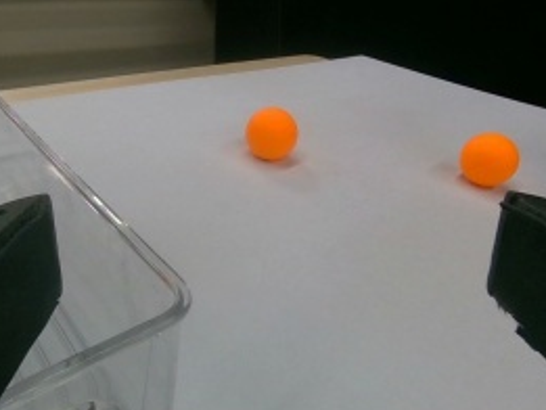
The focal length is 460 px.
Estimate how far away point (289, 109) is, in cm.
45.7
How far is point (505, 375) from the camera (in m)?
0.19
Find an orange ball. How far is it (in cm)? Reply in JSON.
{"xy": [273, 130], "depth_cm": 33.3}
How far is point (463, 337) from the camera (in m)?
0.21
